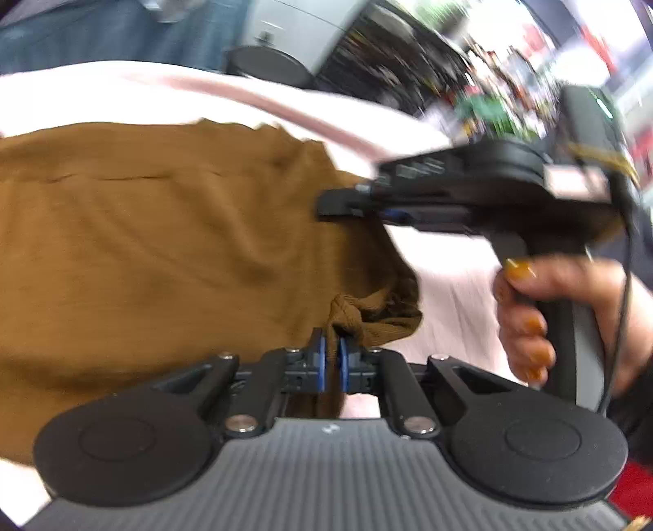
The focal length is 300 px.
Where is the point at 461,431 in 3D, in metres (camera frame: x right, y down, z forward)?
(0.029, 0.037, 0.056)

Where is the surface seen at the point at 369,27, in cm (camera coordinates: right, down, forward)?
(10.5, -63.4, 62.3)

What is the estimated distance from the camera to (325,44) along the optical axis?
3.388ft

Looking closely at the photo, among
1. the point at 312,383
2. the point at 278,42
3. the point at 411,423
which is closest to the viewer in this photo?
the point at 411,423

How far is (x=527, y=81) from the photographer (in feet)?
9.533

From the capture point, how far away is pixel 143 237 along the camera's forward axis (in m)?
0.156

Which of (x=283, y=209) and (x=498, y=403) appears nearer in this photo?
(x=498, y=403)

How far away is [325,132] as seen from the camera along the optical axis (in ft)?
0.899

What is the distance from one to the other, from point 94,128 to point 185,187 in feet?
0.317

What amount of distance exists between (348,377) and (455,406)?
0.041 meters

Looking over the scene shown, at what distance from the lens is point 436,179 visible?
9.1 centimetres

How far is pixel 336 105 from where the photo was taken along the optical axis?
28.5 centimetres

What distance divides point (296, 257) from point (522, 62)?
451.6cm

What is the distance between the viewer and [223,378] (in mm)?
79

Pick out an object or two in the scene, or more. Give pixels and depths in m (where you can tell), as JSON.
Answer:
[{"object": "brown garment", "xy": [163, 244], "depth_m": 0.159}, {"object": "pink dotted sheet", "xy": [449, 278]}]

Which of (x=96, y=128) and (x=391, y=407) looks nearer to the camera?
(x=391, y=407)

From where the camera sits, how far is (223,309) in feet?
0.502

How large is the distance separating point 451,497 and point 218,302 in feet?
0.469
